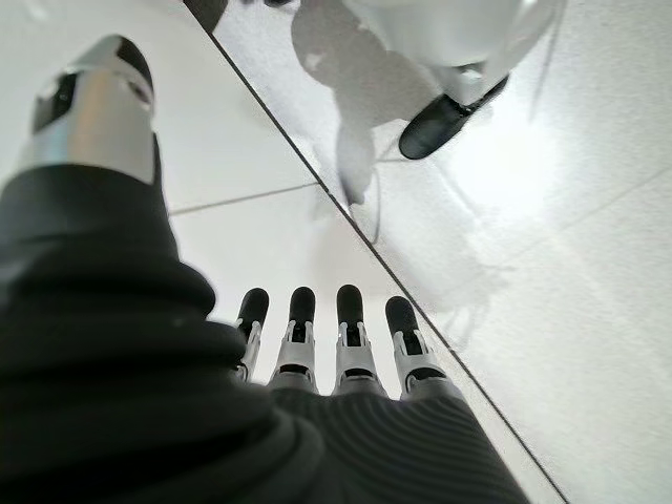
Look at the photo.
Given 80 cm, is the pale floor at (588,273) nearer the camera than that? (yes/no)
Yes

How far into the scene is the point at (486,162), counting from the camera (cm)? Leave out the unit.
55.6

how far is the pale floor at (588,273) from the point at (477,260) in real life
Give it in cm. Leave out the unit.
16.1

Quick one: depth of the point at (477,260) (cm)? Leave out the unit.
59.1

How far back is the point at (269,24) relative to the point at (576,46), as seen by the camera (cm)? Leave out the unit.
11.7

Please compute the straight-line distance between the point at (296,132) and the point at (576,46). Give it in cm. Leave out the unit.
44.3

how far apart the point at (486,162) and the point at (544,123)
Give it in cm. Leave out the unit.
9.3

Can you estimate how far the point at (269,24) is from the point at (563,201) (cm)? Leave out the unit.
58.1

